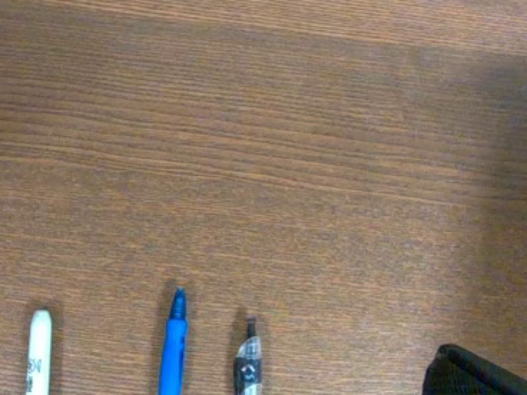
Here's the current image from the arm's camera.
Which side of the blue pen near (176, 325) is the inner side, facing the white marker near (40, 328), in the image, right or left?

left

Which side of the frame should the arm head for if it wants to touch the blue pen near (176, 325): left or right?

left

